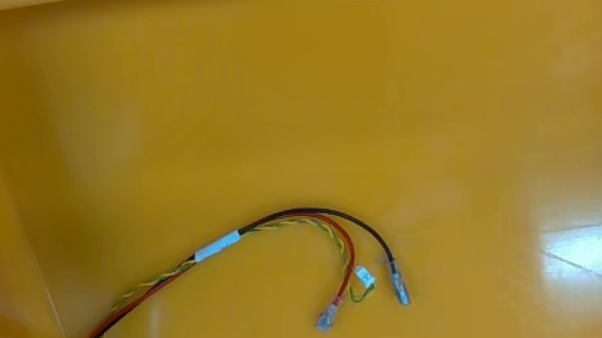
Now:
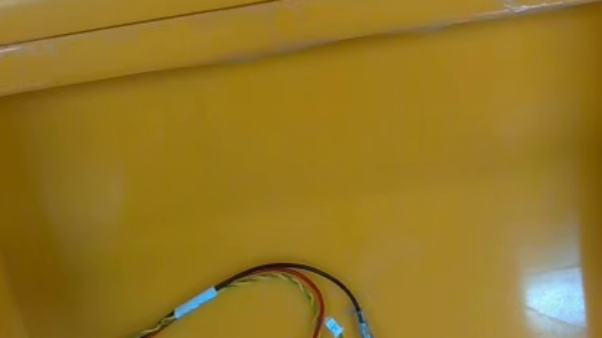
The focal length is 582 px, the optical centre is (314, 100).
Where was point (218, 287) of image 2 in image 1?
[241, 231]
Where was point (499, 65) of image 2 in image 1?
out of view
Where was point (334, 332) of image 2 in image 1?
[364, 282]
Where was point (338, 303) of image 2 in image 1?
[370, 251]
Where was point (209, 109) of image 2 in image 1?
[235, 37]
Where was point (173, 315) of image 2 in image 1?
[194, 258]
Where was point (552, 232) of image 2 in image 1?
out of view
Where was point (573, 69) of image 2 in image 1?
out of view
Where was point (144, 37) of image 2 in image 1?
out of view
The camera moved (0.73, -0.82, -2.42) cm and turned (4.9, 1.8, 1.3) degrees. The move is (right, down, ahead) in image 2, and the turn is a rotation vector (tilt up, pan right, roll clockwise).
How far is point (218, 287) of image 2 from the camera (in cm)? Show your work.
Match in image 1: (241, 231)
Lens distortion: small
With the camera's turn undone = (241, 231) rotated by (-4.9, -1.8, -1.3) degrees = (224, 287)
Shift in x = 224 − 218 = 6 px, too small to triangulate
Depth by eye ≈ 27.4 cm
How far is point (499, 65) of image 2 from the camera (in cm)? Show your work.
Match in image 1: out of view, so can't triangulate
Depth by eye ≈ 25.3 cm
